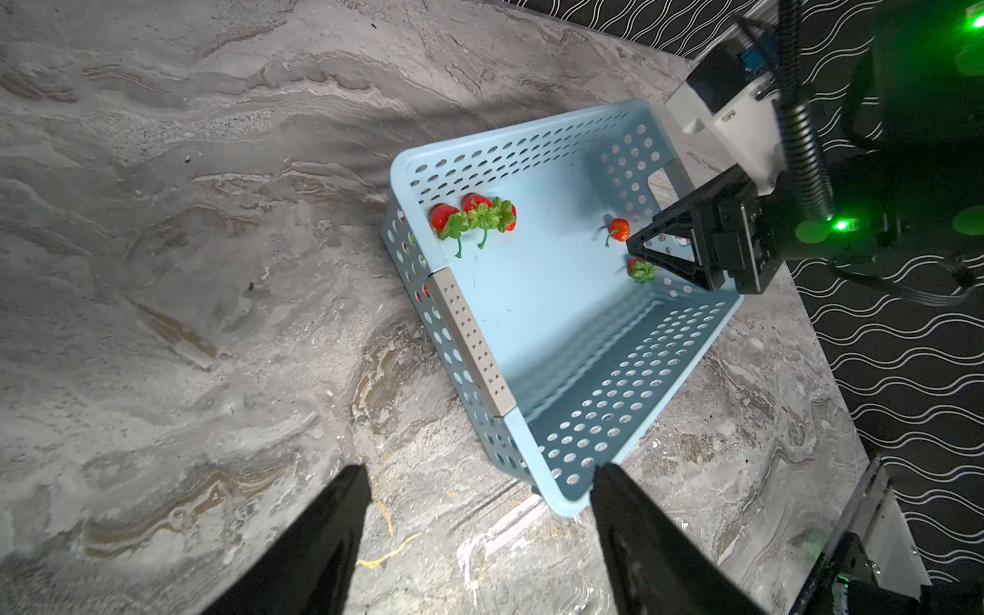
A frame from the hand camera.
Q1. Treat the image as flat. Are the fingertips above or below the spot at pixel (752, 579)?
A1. above

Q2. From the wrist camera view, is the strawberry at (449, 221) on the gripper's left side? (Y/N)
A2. Y

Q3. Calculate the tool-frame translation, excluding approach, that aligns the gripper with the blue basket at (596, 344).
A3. right by 0.110 metres and down by 0.108 metres

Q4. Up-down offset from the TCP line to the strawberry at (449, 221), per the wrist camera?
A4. up by 0.013 metres

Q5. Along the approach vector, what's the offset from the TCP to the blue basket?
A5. roughly 0.219 metres

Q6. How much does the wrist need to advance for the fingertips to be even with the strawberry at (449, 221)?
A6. roughly 0.200 metres

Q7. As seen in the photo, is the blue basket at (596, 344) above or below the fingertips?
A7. above

